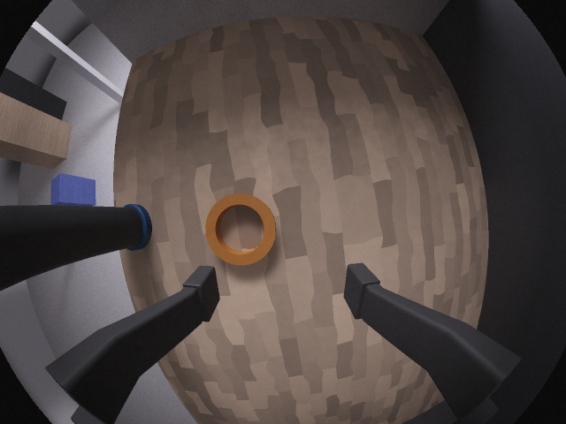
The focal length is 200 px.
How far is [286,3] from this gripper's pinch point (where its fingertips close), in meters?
0.572

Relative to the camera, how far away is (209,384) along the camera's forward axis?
0.987 feet

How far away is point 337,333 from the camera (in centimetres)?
30.6

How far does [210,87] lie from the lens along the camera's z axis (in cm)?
31.5

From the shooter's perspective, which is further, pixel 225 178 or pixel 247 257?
pixel 225 178

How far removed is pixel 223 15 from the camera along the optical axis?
0.937ft

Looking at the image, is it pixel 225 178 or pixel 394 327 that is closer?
pixel 394 327

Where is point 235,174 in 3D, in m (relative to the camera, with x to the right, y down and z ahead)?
(-0.078, -0.062, 0.311)

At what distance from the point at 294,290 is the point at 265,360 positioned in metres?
0.170

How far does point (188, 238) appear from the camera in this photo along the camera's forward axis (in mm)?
309

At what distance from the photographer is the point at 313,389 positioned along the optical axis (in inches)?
11.90

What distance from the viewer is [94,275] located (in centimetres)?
100.1

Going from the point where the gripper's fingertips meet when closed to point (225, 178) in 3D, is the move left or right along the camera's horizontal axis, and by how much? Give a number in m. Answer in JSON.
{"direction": "left", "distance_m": 0.095}

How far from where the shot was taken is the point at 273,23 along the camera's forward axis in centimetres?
32.1

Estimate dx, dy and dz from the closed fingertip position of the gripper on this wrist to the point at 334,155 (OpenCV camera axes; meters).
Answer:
(0.088, -0.132, 0.225)

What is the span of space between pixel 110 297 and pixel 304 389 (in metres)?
1.582

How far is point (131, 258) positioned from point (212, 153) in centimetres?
27.2

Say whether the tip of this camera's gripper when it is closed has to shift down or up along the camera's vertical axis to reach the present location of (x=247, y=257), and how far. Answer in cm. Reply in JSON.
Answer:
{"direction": "down", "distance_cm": 3.4}

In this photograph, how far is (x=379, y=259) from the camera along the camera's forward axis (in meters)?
0.310

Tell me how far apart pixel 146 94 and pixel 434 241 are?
0.709 m

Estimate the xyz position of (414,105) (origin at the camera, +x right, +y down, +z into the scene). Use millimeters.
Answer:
(290, -236, 317)

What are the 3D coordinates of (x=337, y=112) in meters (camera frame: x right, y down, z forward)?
(0.099, -0.182, 0.315)

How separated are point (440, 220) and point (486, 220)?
21.3 centimetres

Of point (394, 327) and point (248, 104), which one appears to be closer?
point (394, 327)

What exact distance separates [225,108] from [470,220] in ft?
1.942
